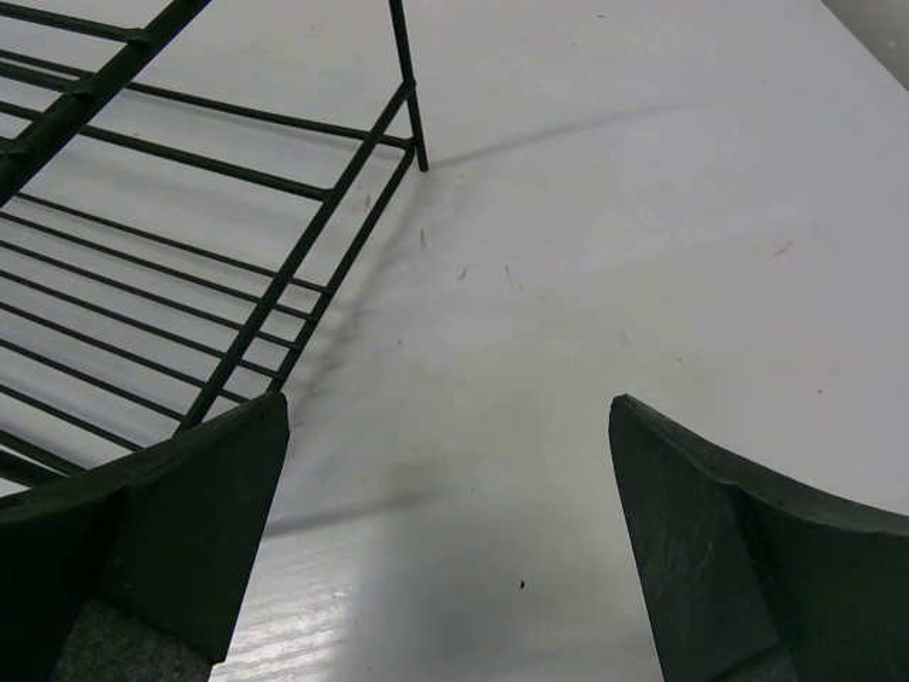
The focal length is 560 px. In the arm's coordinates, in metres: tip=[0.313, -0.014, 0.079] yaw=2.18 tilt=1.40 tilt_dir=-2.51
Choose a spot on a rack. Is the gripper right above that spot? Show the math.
Rack: pixel (83, 91)
Spot straight below the gripper: (467, 480)
Gap right in the image ≈ -0.066 m
Gap up in the image ≈ 0.039 m
Image right, in the arm's axes = (cos(yaw), sin(yaw)) = (cos(2.18), sin(2.18)) = (-0.572, 0.820)
Image up, in the arm's axes = (-sin(yaw), cos(yaw)) = (-0.820, -0.572)
Move = gap right × image right + gap up × image up = -0.066 × (-0.572, 0.820) + 0.039 × (-0.820, -0.572) = (0.006, -0.076) m
New position = tip + move = (0.313, -0.014) + (0.006, -0.076) = (0.319, -0.090) m
Length of the move = √(0.006² + (-0.076)²) = 0.076 m
Lined up (within 0.02 m)? 0.076 ≥ 0.02, so no
